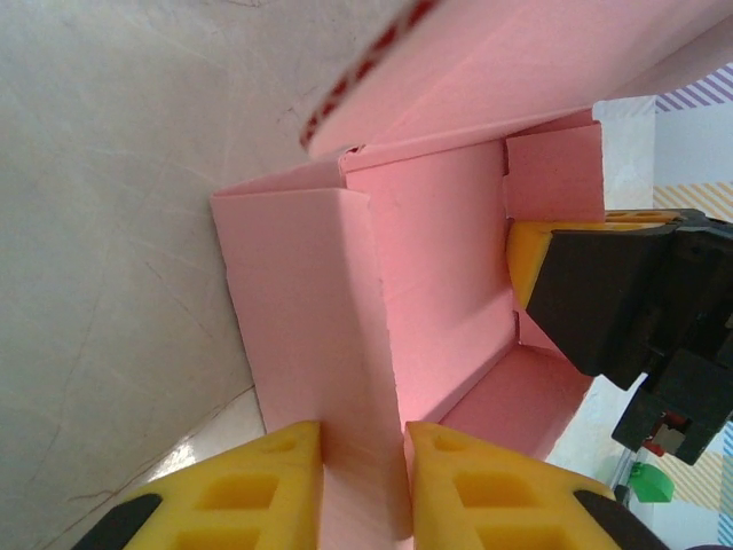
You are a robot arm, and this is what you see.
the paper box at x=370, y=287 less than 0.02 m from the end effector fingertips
No
